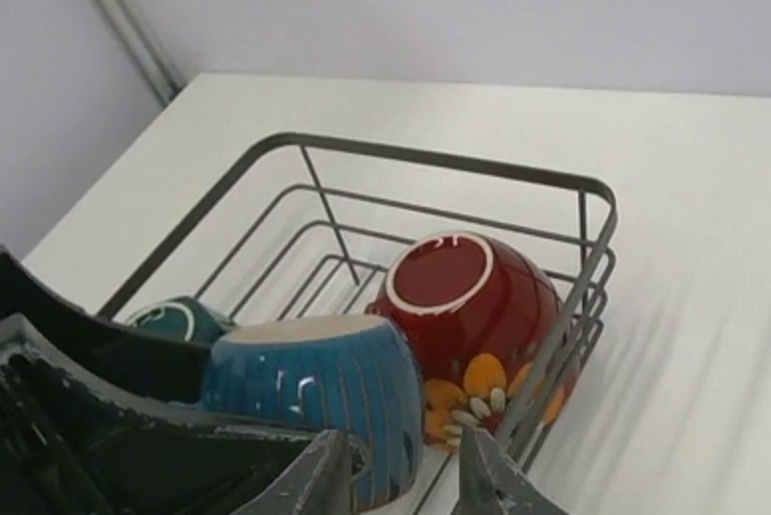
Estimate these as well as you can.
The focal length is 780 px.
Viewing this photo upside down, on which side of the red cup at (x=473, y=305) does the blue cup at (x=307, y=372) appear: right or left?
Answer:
Right.
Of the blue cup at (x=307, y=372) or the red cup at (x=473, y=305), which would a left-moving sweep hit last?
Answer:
The blue cup.
